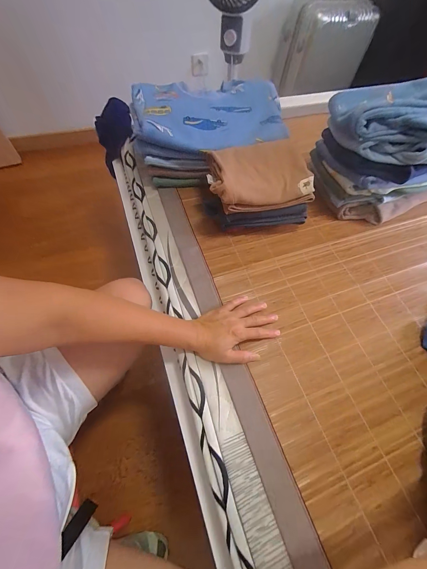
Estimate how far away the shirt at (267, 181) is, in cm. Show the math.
Endpoints: (209, 189), (313, 174)
True size ≈ 22.6 cm
Size in the image = √((313 − 209)² + (189 − 174)²) = 105 px
Focal length ≈ 260 px
Distance = focal length × true size / size in the image = 260 × 22.6 / 105 = 56.0 cm
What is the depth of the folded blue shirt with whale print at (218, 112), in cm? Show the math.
Endpoints: (132, 119), (281, 114)
True size ≈ 35.1 cm
Size in the image = √((281 − 132)² + (119 − 114)²) = 149 px
Distance = focal length × true size / size in the image = 260 × 35.1 / 149 = 61.2 cm
